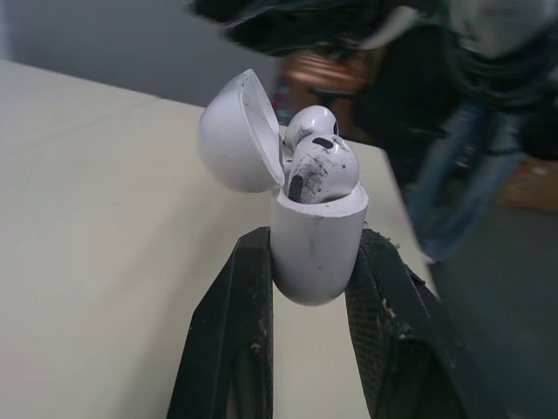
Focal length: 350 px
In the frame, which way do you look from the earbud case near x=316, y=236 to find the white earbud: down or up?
Up
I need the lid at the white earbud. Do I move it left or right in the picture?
Right
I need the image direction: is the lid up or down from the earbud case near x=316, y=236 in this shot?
Up
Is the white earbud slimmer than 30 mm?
Yes
